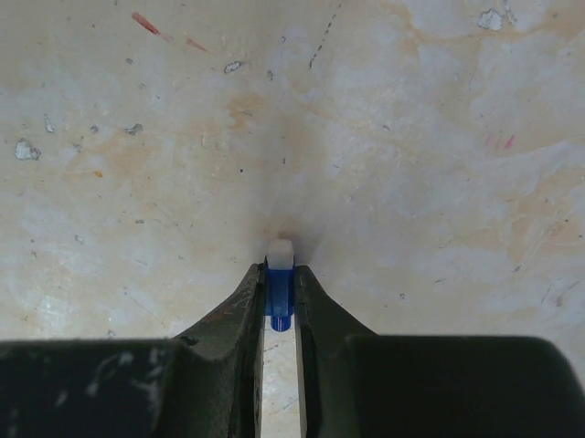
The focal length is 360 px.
Give the depth of point x=202, y=100 relative to the camera. (in centimeters)
12.6
Give the depth of point x=290, y=295 relative to the camera. (in centimeters)
14.1
Give the depth of point x=25, y=67 relative to the camera. (in centimeters)
12.1
Give the depth of point x=438, y=57 relative to the camera. (in centimeters)
11.9
Give the depth of point x=486, y=142 relative to the camera. (in centimeters)
13.2
Give the depth of point x=96, y=395 relative to the camera. (in centimeters)
3.0
In this picture, how far from the camera is point x=583, y=258 (centimeters)?
15.3
